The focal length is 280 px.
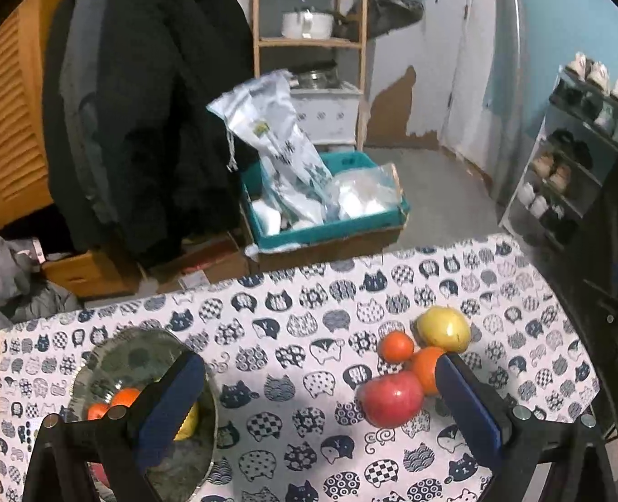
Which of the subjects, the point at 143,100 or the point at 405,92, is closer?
the point at 143,100

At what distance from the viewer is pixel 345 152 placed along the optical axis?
75.2 cm

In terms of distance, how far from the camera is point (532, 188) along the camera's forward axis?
0.91 meters

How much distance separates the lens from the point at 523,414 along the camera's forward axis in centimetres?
5.4

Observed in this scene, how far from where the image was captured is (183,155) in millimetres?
556

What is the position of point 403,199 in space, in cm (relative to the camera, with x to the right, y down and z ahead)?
(21.7, -12.1, 60.7)

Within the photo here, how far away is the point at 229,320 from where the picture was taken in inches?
13.97

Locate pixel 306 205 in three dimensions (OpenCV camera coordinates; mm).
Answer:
(-7, -98, 598)

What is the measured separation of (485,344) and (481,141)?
1.60m

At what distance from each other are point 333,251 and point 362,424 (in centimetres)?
38.4

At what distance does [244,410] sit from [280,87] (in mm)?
608

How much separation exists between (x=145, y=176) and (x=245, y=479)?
0.54 m

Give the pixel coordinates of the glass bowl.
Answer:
(108,365)

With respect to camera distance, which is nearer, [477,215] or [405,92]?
[477,215]

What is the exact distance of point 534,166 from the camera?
33.82 inches

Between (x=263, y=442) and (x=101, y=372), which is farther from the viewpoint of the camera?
(x=101, y=372)

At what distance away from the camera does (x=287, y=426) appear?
264 mm

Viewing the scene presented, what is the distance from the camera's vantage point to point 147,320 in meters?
0.36
